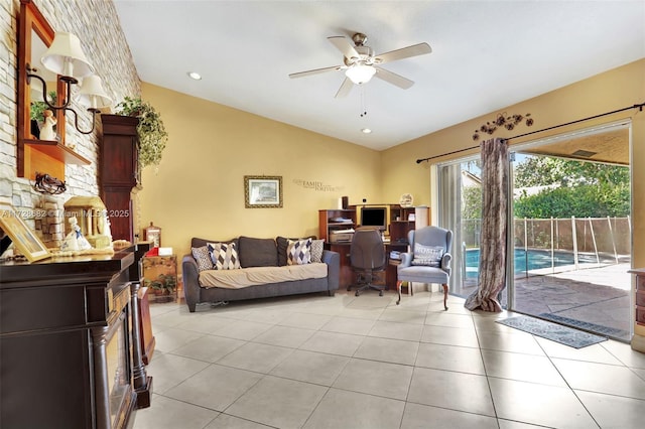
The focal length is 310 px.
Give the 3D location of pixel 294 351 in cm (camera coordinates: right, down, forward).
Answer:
(-25, 125, 281)

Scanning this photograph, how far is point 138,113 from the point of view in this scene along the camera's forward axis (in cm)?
260

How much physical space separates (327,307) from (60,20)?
377cm

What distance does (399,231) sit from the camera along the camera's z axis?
5316 mm

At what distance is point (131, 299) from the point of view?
2027 mm

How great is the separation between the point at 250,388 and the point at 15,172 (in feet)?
6.16

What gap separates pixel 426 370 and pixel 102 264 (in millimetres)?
2341

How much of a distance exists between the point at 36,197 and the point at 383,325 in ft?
10.3

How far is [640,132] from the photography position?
275 centimetres

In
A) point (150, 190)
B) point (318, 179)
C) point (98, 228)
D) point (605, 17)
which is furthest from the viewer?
point (318, 179)

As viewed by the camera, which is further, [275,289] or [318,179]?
[318,179]

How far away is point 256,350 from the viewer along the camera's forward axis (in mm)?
2846

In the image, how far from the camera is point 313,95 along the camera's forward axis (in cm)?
418

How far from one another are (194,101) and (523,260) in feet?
17.6

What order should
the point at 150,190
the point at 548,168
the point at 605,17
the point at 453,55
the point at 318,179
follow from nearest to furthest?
the point at 605,17 → the point at 453,55 → the point at 548,168 → the point at 150,190 → the point at 318,179

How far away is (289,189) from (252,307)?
220cm

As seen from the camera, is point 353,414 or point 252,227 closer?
point 353,414

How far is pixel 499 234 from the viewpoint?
384 cm

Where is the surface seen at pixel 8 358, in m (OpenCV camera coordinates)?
(-1.11, 0.51, 1.10)

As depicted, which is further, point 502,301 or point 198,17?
point 502,301

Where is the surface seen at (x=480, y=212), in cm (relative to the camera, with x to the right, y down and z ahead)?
(226, -2, 444)

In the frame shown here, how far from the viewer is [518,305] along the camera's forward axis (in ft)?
12.9

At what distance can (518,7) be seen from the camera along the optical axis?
2.28 metres
